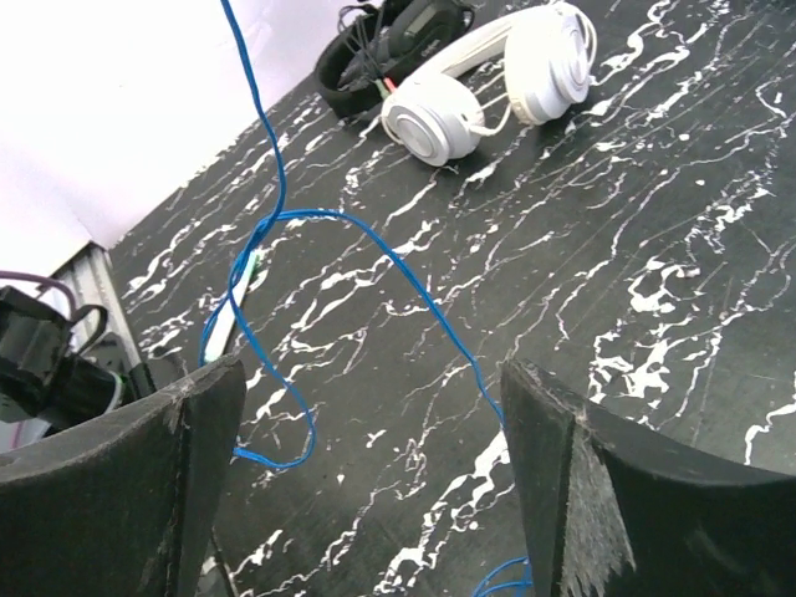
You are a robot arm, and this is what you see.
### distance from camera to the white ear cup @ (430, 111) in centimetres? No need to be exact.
About 44 cm

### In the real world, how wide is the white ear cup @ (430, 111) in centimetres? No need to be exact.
About 8 cm

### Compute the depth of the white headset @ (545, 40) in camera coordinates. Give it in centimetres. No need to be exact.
About 41 cm

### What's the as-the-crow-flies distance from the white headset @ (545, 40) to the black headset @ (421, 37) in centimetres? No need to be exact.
About 17 cm

